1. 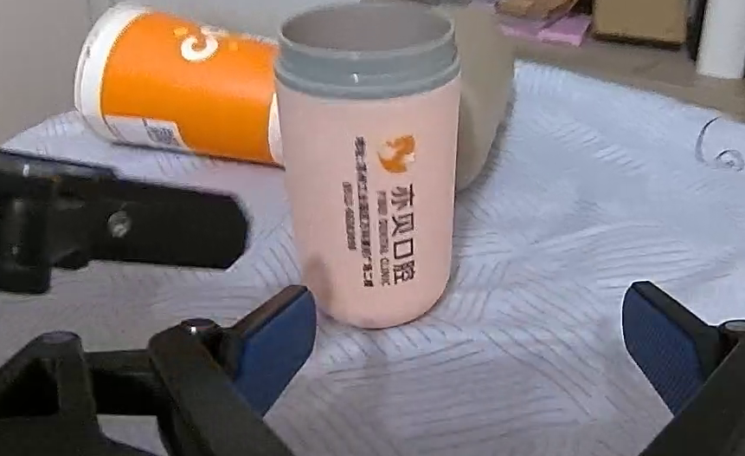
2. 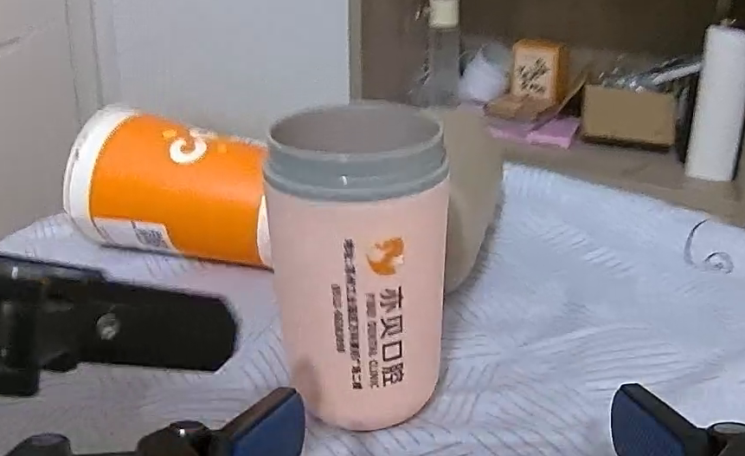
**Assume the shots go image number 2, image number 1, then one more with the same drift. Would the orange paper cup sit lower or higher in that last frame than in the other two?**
higher

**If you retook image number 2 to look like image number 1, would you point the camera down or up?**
down

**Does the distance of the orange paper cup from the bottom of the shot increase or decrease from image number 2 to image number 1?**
increase

